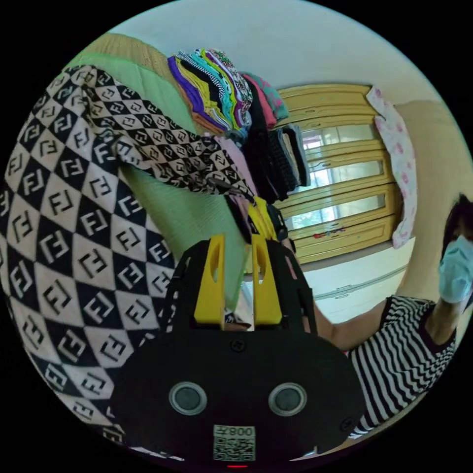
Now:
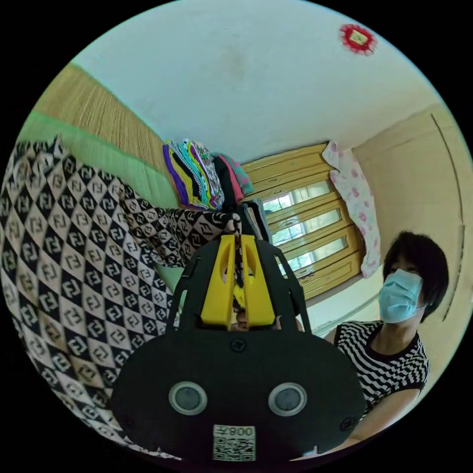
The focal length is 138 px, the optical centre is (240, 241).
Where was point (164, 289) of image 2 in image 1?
[143, 223]
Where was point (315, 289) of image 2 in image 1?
[342, 247]
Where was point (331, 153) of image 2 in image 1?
[376, 99]
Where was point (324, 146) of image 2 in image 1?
[367, 88]
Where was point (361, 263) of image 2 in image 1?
[395, 230]
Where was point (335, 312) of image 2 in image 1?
[357, 276]
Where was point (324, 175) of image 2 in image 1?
[369, 118]
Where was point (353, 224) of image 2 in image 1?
[394, 183]
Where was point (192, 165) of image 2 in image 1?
[208, 68]
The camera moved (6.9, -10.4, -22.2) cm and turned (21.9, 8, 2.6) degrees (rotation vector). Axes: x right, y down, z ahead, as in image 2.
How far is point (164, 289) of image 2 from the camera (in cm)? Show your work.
In image 1: (143, 223)
Lens distortion: too large to triangulate
Depth ≈ 36.6 cm
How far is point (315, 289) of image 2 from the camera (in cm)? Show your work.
In image 1: (342, 247)
Lens distortion: too large to triangulate
Depth ≈ 181.3 cm
